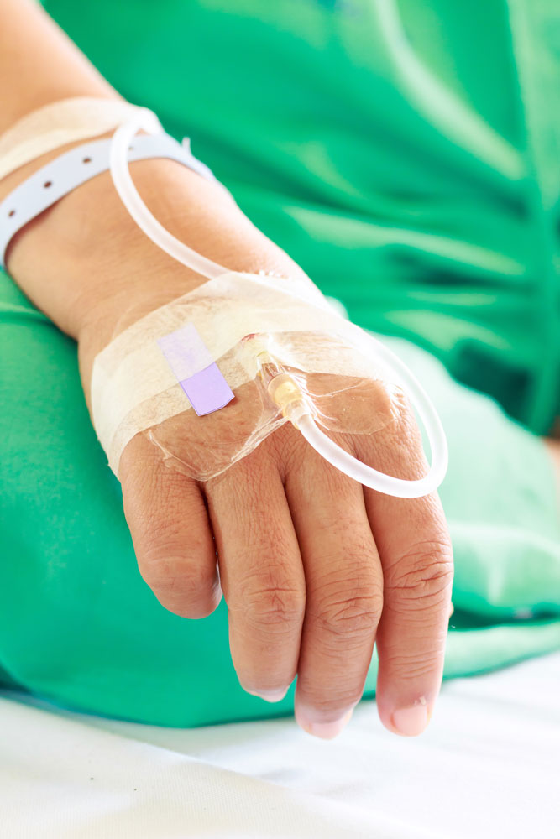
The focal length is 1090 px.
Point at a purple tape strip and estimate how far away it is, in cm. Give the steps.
Position in the image: (196, 370)
Edge pixels: (174, 332), (218, 409)
Apparent size = √((218 − 174)² + (409 − 332)²) = 89 px
True size ≈ 2.6 cm
Distance from the camera = focal length × true size ÷ apparent size = 1090 × 2.6 ÷ 89 = 31.8 cm
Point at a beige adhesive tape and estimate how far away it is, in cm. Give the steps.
Position in the image: (222, 332)
Edge pixels: (91, 390), (338, 315)
Apparent size = √((338 − 91)² + (390 − 315)²) = 258 px
True size ≈ 7.8 cm
Distance from the camera = focal length × true size ÷ apparent size = 1090 × 7.8 ÷ 258 = 33.0 cm
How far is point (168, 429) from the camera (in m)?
0.314
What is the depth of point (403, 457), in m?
0.316
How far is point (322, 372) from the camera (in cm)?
32.2
